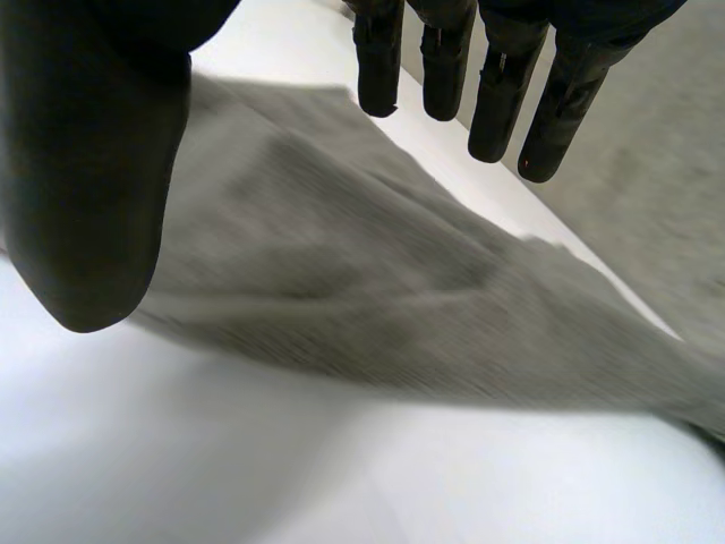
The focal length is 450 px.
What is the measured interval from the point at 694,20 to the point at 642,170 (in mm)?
174

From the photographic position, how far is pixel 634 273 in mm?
589

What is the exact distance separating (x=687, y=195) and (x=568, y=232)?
0.141 meters

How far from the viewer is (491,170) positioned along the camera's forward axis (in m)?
0.629

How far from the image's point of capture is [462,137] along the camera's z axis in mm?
675

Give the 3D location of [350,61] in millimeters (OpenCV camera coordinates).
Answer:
(-11, -289, 623)

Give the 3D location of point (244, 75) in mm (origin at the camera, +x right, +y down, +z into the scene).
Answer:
(-100, -168, 388)

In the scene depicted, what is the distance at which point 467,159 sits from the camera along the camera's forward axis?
0.599 meters

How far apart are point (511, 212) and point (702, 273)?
247 millimetres

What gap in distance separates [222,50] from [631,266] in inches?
21.94

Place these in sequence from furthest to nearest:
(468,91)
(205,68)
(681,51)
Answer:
1. (468,91)
2. (681,51)
3. (205,68)

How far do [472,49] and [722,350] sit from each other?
544 mm

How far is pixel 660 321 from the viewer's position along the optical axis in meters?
0.568

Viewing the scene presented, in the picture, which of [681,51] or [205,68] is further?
[681,51]

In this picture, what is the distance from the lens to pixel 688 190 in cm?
54.0

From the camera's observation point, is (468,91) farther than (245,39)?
Yes

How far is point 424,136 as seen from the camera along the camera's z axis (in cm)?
55.9

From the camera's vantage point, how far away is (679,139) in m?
0.541

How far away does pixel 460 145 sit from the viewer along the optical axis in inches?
24.76

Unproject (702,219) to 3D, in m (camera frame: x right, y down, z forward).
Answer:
(0.416, -0.059, 0.533)

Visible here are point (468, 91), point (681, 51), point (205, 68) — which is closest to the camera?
point (205, 68)

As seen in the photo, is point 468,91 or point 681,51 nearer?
point 681,51
